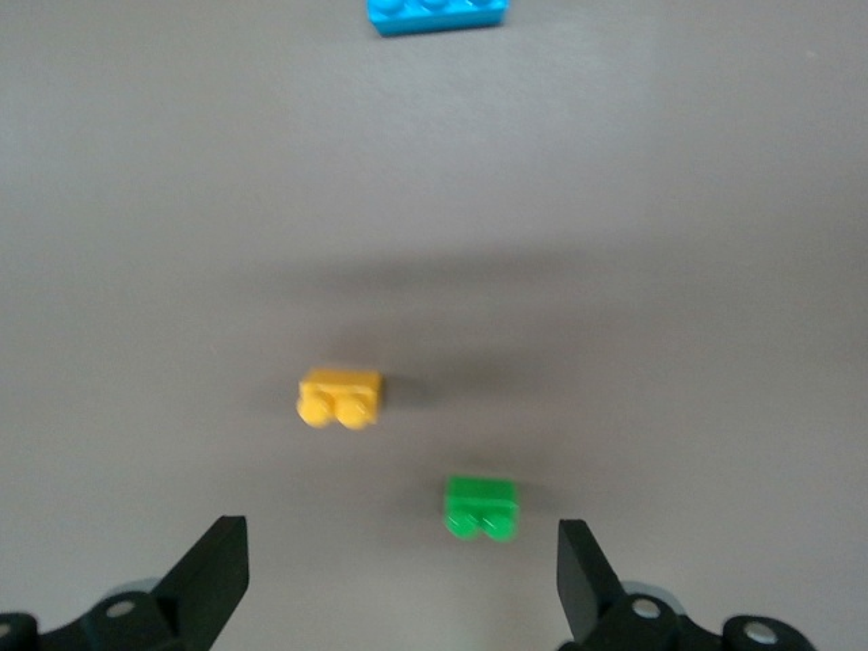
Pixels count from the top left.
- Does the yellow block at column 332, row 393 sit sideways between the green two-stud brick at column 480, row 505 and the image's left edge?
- Yes
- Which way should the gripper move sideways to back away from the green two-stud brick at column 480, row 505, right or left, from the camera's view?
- Left
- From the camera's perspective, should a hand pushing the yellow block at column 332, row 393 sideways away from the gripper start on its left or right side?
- Right
